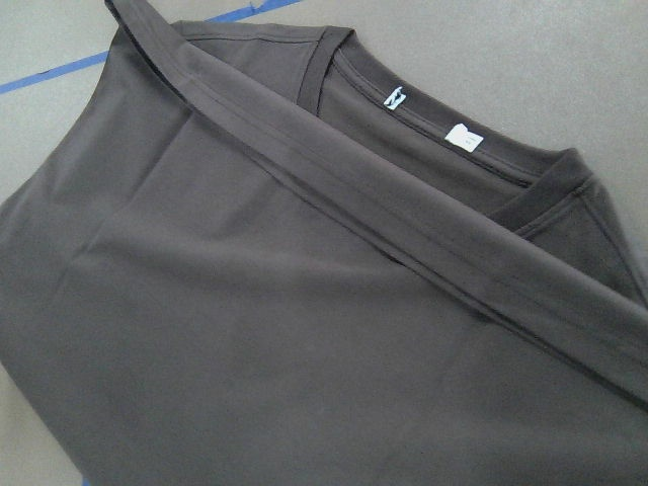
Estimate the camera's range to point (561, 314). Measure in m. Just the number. 0.262
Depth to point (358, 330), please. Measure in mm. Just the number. 302
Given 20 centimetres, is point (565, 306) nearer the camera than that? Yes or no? no
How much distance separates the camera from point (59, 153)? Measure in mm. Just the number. 406
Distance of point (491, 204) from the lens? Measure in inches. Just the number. 11.5
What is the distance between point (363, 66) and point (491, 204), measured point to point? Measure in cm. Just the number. 13.1
